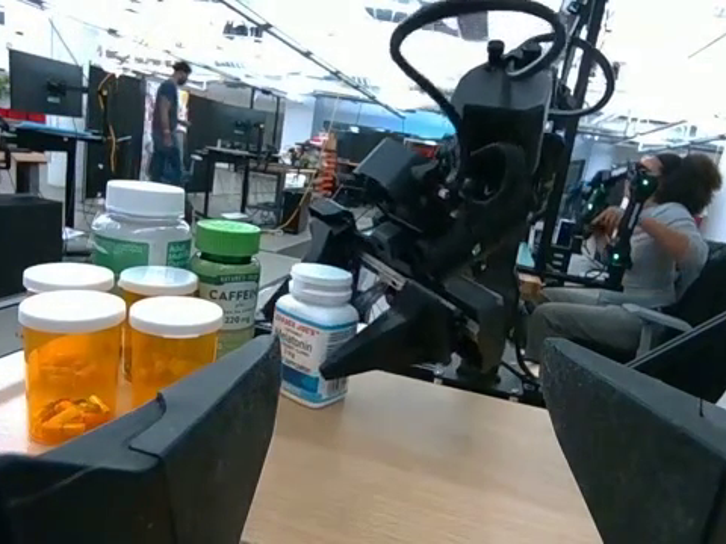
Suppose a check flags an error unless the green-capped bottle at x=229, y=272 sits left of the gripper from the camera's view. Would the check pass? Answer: yes
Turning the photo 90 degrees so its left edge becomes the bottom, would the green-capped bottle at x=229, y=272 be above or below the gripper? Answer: below
